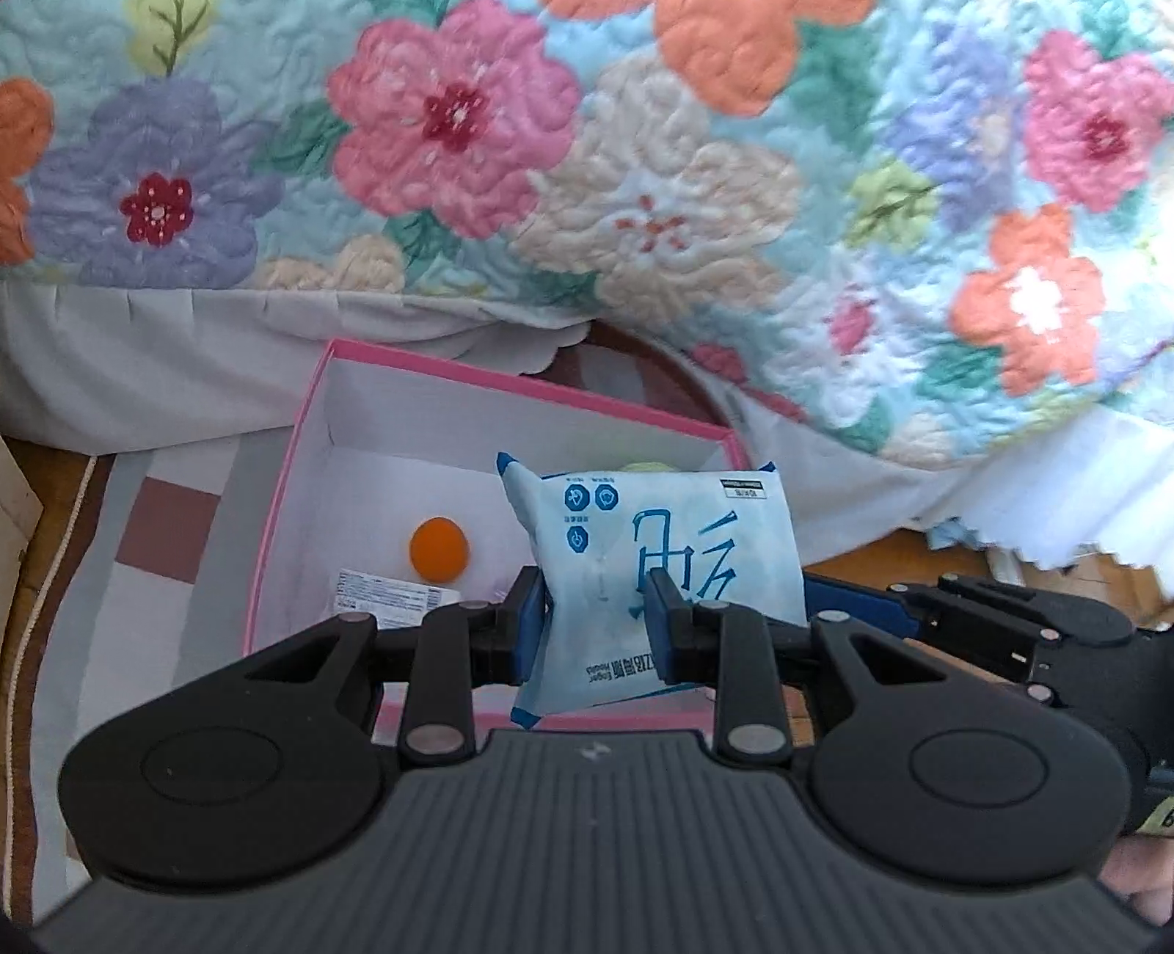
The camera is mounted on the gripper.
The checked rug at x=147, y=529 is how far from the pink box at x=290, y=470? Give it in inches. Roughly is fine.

approx 6 inches

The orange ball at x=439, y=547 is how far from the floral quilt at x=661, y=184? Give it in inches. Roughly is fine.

approx 10 inches

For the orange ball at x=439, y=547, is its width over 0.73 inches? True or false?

True.

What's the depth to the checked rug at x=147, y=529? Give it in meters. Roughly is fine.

I'd say 0.27 meters.

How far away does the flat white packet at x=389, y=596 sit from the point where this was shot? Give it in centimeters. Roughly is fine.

Maybe 30 centimeters.

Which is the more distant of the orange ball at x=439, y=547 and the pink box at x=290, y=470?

Farther: the orange ball

